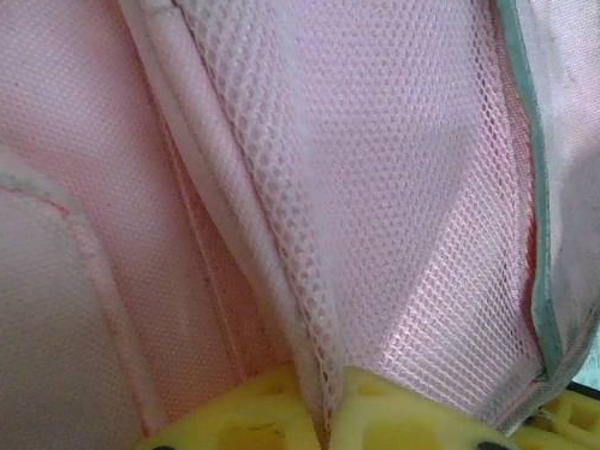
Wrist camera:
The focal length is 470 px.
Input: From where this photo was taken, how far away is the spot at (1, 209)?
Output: Roughly 64 millimeters from the viewpoint.
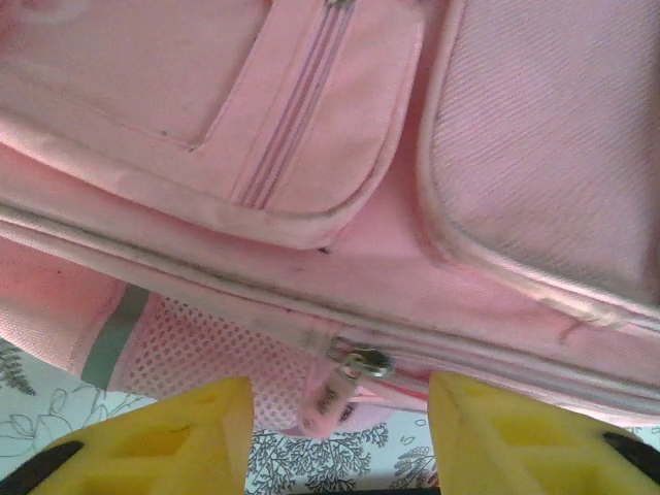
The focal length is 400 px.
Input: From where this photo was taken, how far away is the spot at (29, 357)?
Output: Roughly 178 millimeters from the viewpoint.
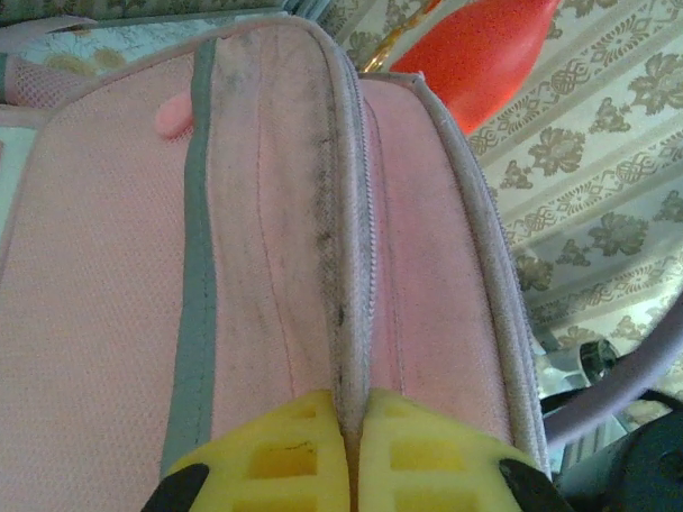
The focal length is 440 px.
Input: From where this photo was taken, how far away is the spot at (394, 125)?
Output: Roughly 137 millimeters from the viewpoint.
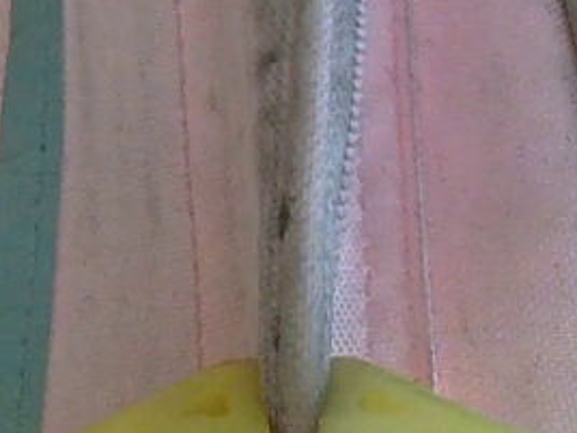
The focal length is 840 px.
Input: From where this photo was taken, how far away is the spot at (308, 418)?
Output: Roughly 80 millimeters from the viewpoint.
